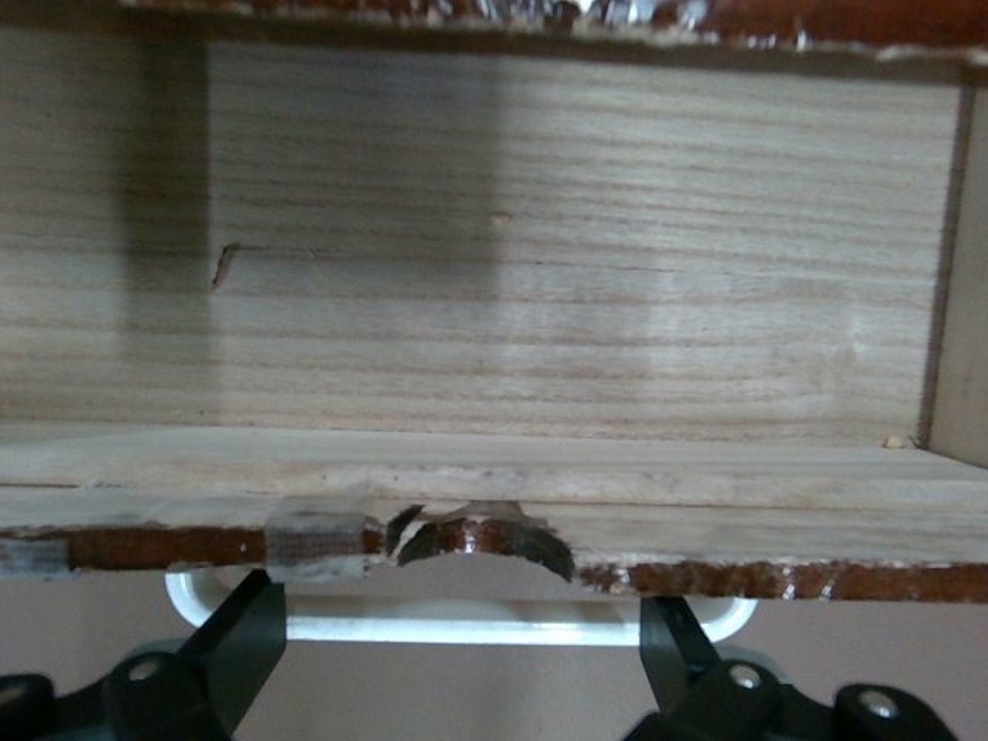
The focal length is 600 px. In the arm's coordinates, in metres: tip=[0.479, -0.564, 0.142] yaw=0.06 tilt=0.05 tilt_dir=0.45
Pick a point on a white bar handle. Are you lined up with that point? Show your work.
White bar handle: at (317, 618)
Where the gripper would land: (463, 551)
Offset right in the picture: about -0.047 m
Offset up in the picture: about -0.016 m
Picture right, in the arm's axes = (cos(yaw), sin(yaw)) = (cos(0.06), sin(0.06)) = (0.998, 0.060)
Picture up, in the arm's axes = (-sin(yaw), cos(yaw)) = (-0.060, 0.998)
Move = offset right * picture right + offset up * picture up = -0.047 * (0.998, 0.060) + (-0.016) * (-0.060, 0.998) = (-0.046, -0.019) m
Goal = tip + move = (0.479, -0.564) + (-0.046, -0.019) = (0.433, -0.583) m
Length of the move = sqrt((-0.046)^2 + (-0.019)^2) = 0.050 m
Lined up (within 0.02 m)? 0.050 >= 0.02, so no
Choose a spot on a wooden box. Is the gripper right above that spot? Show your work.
Wooden box: at (622, 315)
Where the gripper would land: (463, 551)
Offset right in the picture: about 0.055 m
Offset up in the picture: about 0.079 m
Picture right, in the arm's axes = (cos(yaw), sin(yaw)) = (cos(0.06), sin(0.06)) = (0.998, 0.060)
Picture up, in the arm's axes = (-sin(yaw), cos(yaw)) = (-0.060, 0.998)
Move = offset right * picture right + offset up * picture up = 0.055 * (0.998, 0.060) + 0.079 * (-0.060, 0.998) = (0.050, 0.082) m
Goal = tip + move = (0.479, -0.564) + (0.050, 0.082) = (0.529, -0.482) m
Length of the move = sqrt(0.050^2 + 0.082^2) = 0.096 m
Lined up (within 0.02 m)? 0.096 >= 0.02, so no
